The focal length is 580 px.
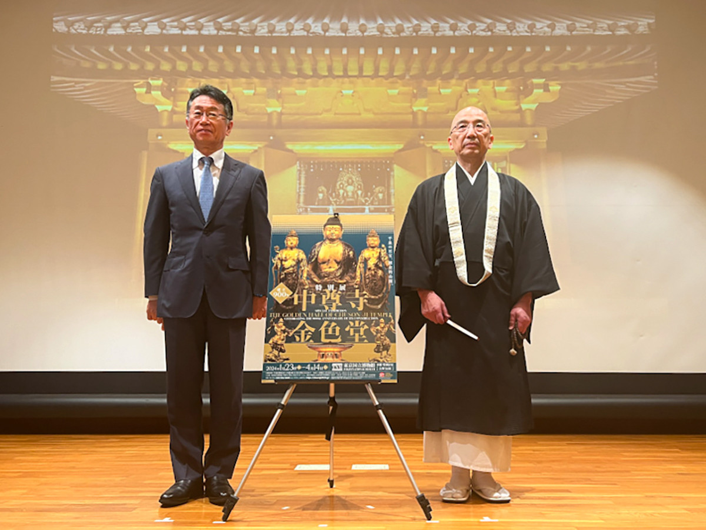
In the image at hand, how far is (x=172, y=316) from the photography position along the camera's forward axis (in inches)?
94.9

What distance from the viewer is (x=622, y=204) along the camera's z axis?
440cm

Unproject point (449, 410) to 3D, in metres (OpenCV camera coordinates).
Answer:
(0.41, 0.61, 2.46)

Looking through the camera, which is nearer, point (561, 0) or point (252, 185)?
point (252, 185)

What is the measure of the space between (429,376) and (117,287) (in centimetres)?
281

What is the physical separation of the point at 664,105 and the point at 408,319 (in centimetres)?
313

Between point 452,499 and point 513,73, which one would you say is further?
point 513,73

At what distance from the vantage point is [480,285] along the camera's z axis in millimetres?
2516

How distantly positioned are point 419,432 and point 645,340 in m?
1.81

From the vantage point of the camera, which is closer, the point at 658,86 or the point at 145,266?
the point at 145,266

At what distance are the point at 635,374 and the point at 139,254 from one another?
3805mm

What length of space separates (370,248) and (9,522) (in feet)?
5.75

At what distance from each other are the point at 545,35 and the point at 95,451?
4.35 metres

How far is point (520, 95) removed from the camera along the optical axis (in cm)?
445

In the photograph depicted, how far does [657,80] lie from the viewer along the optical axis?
4.50 meters

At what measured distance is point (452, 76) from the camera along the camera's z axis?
448cm

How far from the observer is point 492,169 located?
2676 millimetres

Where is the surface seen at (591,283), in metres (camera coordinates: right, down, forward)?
(1.77, 0.14, 4.34)

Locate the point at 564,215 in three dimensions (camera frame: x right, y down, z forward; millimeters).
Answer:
(1592, -370, 4395)

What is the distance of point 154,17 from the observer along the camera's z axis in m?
4.58

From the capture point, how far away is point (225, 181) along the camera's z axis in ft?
8.29
